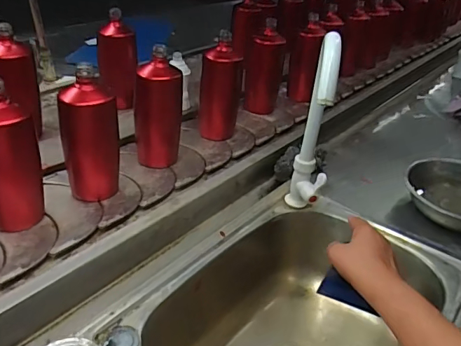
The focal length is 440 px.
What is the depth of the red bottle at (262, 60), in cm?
101.4
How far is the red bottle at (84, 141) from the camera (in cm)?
66.0
